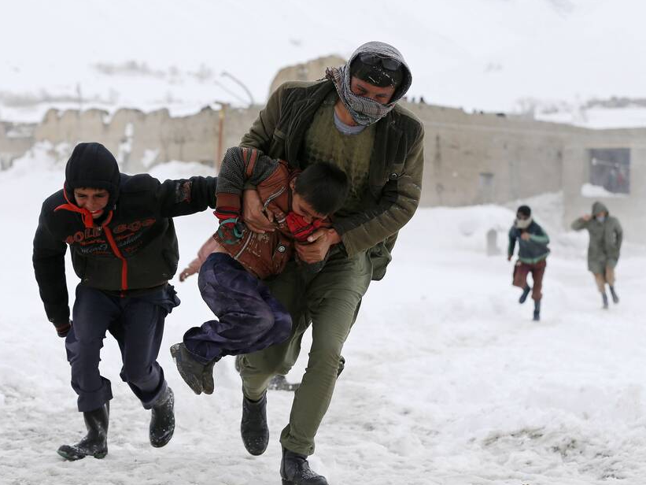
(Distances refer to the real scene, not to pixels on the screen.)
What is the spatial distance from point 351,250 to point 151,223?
101 centimetres

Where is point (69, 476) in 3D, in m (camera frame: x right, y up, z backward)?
(-1.22, -1.13, -4.39)

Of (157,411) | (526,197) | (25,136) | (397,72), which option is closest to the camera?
(397,72)

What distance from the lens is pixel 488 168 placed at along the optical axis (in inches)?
1379

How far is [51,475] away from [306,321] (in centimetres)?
145

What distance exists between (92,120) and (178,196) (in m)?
36.9

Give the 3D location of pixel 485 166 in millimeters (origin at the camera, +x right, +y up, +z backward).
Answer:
(6193, 2901, -34882)

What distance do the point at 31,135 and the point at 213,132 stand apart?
15.4 m

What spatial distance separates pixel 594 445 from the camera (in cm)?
541

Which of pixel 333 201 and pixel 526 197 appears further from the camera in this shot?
pixel 526 197

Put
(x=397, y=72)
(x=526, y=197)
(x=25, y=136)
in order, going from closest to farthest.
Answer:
1. (x=397, y=72)
2. (x=526, y=197)
3. (x=25, y=136)

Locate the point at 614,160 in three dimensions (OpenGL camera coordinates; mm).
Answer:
(12210, 3448, -38293)

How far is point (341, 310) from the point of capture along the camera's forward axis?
431cm

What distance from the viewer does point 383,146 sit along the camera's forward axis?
4.21 m

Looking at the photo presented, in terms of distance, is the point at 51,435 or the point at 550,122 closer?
the point at 51,435

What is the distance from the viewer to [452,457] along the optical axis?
549 cm

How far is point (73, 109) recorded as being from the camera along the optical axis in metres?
41.2

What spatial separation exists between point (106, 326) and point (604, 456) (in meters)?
2.91

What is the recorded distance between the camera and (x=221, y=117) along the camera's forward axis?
31983 mm

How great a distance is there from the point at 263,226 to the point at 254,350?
22.4 inches

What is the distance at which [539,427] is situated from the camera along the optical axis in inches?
230

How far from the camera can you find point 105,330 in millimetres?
4640

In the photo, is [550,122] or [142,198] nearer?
[142,198]
